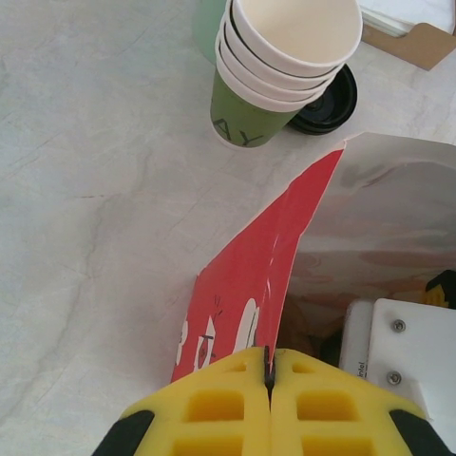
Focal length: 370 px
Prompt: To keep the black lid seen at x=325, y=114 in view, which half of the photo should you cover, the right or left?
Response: Left

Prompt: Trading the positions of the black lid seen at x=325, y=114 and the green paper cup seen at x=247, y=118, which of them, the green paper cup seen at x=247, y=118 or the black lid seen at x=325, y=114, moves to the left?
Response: The black lid

